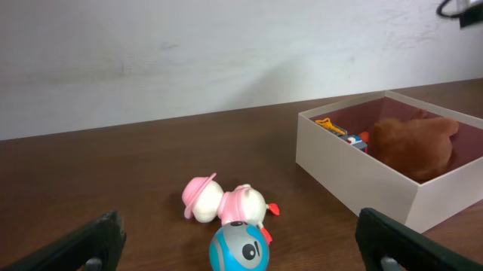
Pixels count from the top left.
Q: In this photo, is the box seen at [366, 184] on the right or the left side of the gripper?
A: right
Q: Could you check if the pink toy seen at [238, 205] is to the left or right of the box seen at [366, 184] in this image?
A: left
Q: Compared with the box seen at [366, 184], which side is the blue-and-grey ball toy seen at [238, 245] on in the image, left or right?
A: left
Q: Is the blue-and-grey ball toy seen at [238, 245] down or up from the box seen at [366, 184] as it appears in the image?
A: down
